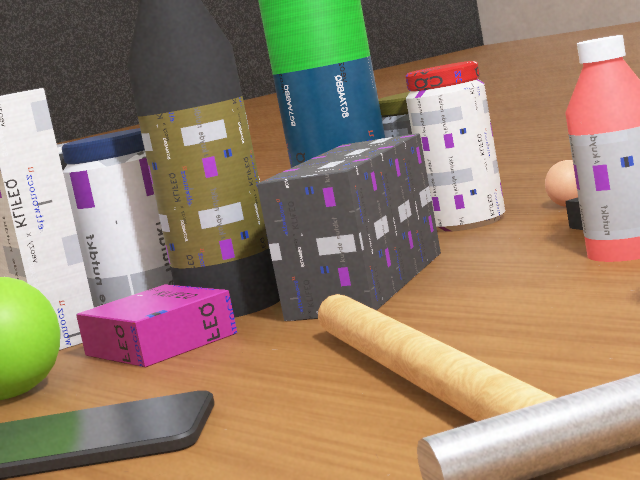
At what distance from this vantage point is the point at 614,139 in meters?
0.777

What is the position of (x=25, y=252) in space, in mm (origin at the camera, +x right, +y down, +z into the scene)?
(-204, 9, 832)

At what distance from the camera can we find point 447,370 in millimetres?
553

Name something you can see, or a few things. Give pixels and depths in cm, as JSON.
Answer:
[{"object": "bottle", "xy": [607, 150], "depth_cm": 78.0}, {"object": "jar", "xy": [456, 145], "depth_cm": 98.9}]

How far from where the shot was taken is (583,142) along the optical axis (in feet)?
2.591

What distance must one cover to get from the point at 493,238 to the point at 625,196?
0.179m

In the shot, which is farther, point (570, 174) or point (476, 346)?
point (570, 174)

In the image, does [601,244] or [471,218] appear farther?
[471,218]

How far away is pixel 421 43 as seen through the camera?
4660mm

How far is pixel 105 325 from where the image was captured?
2.567ft

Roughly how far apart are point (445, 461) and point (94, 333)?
0.401 metres

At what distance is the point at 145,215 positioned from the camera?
899 millimetres

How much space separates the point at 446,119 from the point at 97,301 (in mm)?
318

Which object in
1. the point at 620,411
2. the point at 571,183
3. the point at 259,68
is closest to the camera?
the point at 620,411

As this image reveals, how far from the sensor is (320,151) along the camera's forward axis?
1.034 metres

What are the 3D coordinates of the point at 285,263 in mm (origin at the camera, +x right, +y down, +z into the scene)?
(-23, 16, 795)

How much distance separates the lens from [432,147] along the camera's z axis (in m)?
0.996

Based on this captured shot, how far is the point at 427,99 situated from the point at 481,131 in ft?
0.173
